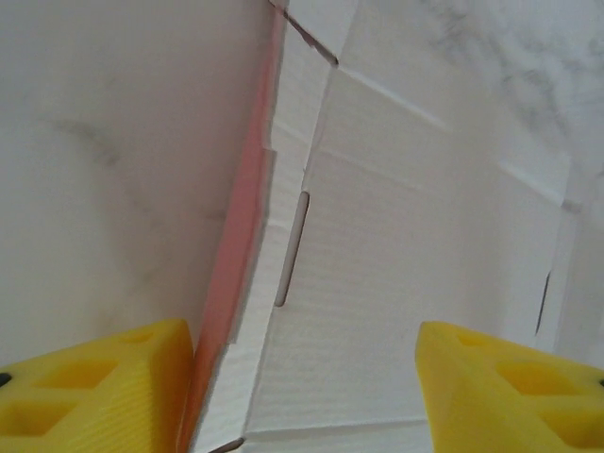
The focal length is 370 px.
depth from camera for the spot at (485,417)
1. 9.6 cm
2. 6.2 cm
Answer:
2
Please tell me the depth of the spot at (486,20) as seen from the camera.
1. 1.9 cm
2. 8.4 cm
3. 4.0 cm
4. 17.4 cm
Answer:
4
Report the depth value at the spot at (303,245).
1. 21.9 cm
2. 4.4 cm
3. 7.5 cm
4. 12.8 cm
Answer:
4
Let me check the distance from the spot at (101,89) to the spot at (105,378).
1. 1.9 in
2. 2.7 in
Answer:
2
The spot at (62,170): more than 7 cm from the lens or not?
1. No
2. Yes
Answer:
2
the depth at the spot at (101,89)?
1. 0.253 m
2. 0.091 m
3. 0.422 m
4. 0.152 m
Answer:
2
